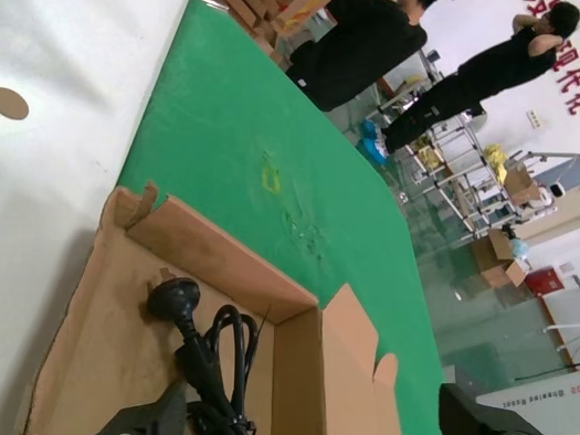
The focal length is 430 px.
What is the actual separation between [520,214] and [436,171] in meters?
1.325

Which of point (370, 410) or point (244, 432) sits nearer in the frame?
point (244, 432)

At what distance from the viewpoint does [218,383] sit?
27.3 centimetres

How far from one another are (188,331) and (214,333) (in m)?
0.033

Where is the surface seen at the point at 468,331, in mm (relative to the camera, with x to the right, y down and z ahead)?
(1469, 940, 3551)

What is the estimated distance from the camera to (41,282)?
26.1cm

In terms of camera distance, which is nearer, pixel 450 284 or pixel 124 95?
pixel 124 95

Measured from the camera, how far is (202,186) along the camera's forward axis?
426 mm

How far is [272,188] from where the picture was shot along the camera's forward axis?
0.533m

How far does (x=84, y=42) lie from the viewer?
393 mm

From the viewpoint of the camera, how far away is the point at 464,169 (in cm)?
482.1

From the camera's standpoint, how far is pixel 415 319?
0.702 m

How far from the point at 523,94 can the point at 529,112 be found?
9.52 inches

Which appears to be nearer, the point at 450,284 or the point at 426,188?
the point at 450,284

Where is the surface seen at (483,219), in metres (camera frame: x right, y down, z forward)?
(2.277, 0.021, 5.125)

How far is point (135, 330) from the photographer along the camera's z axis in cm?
29.0

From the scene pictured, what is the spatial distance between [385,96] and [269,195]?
4.857 metres
